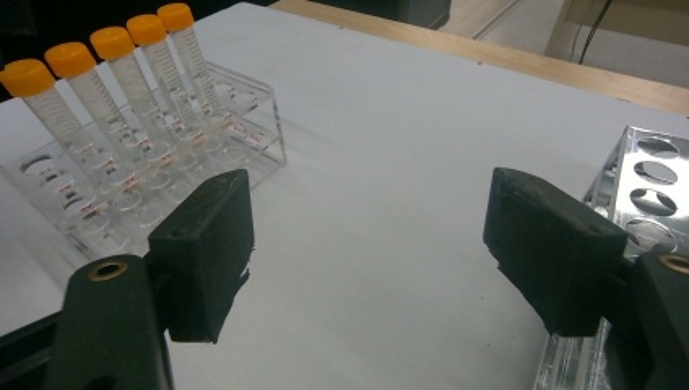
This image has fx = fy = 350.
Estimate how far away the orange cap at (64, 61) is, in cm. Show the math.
Real span ≈ 2.0 cm
Opposite edges: (52, 68), (87, 50)
Apparent span = sqrt((87 - 52)^2 + (68 - 50)^2) = 39 px
Depth = focal length * real span / apparent span = 350 * 2.0 / 39 = 17.9 cm
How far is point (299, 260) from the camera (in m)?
0.238
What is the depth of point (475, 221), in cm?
25.6
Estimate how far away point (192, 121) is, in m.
0.236
